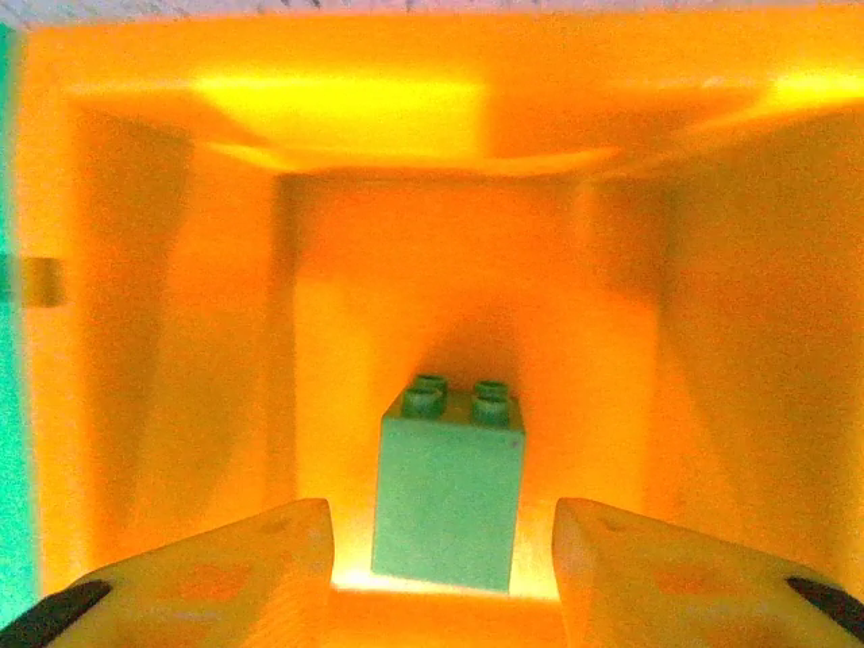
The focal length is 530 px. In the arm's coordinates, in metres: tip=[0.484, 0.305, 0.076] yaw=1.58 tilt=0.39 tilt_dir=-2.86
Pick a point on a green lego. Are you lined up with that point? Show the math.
Green lego: pixel (451, 455)
Where the gripper would land: (452, 477)
Offset right in the image: about 0.000 m
Offset up in the image: about 0.005 m
Image right, in the arm's axes = (cos(yaw), sin(yaw)) = (cos(1.58), sin(1.58)) = (-0.009, 1.000)
Image up, in the arm's axes = (-sin(yaw), cos(yaw)) = (-1.000, -0.009)
Move = offset right * image right + offset up * image up = 0.000 * (-0.009, 1.000) + 0.005 * (-1.000, -0.009) = (-0.005, 0.000) m
Goal = tip + move = (0.484, 0.305) + (-0.005, 0.000) = (0.479, 0.305) m
Distance to move = sqrt((-0.005)^2 + 0.000^2) = 0.005 m
Lined up (within 0.02 m)? 0.005 < 0.02, so yes
